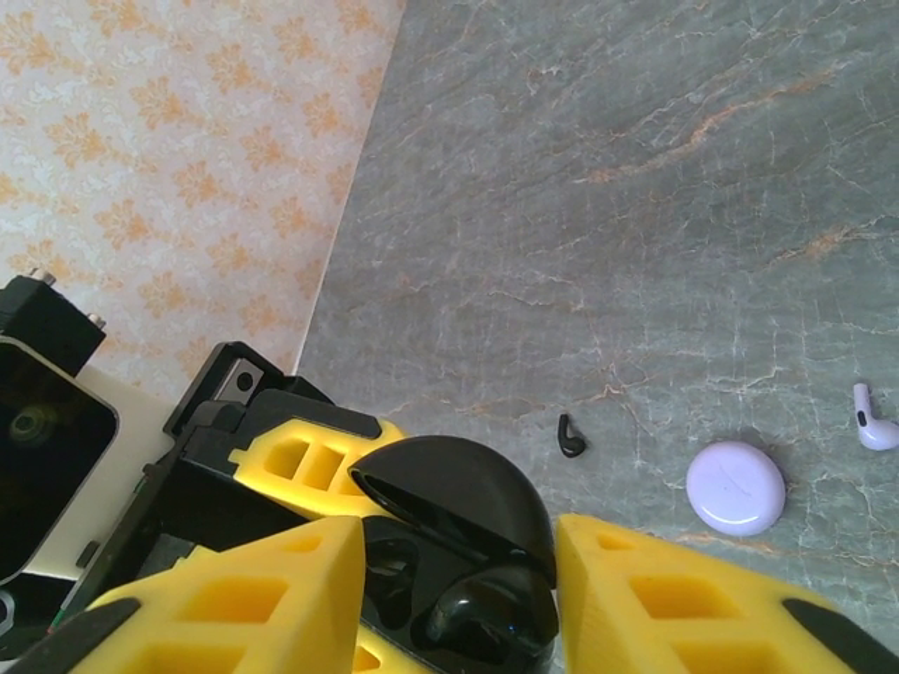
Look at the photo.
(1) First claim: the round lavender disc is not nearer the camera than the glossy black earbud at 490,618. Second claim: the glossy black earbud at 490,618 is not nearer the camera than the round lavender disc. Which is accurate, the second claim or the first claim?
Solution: The first claim.
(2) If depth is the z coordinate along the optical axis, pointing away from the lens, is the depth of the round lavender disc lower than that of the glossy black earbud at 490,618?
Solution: No.
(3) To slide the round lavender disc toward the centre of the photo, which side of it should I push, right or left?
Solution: Right.
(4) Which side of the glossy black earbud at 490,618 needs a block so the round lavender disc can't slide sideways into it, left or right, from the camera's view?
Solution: Right.
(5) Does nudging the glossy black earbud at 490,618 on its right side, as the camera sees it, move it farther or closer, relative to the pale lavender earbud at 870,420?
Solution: Farther.
